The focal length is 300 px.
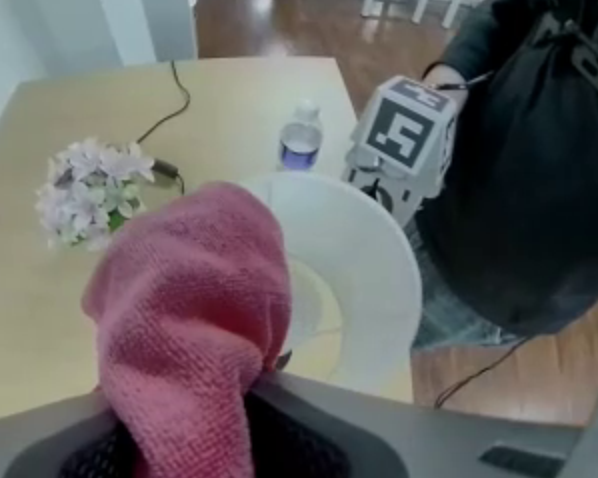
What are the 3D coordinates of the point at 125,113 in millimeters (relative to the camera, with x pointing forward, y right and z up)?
(621, -413, 319)

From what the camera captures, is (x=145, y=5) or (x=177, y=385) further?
(x=145, y=5)

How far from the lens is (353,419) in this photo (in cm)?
7.5

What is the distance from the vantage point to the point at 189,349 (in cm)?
6.7

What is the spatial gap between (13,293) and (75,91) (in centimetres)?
59.9

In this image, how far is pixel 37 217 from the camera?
472 mm

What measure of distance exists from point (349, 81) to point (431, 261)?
183.9cm

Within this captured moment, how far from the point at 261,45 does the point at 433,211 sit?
7.104 feet

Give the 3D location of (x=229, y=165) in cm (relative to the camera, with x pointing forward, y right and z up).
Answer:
(60.6, -14.0, 15.5)

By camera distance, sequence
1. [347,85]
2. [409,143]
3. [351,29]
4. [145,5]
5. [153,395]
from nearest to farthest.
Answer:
1. [153,395]
2. [409,143]
3. [145,5]
4. [347,85]
5. [351,29]

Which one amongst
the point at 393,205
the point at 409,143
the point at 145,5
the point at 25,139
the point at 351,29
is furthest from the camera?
the point at 351,29

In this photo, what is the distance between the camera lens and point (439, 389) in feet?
4.478

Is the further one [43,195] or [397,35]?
[397,35]

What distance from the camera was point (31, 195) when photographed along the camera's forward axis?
0.487 m

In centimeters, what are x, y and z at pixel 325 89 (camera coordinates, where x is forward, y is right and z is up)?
(75.3, 8.3, 38.1)

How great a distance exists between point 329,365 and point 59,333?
463mm

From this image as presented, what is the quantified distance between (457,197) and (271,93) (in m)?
0.496

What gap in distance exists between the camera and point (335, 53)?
215.5 cm

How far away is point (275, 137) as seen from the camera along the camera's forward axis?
2.159 feet

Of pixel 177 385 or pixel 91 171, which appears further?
pixel 91 171

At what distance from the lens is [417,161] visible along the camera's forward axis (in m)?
0.271

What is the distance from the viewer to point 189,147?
1.992 feet

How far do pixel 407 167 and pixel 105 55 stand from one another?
47.99 inches
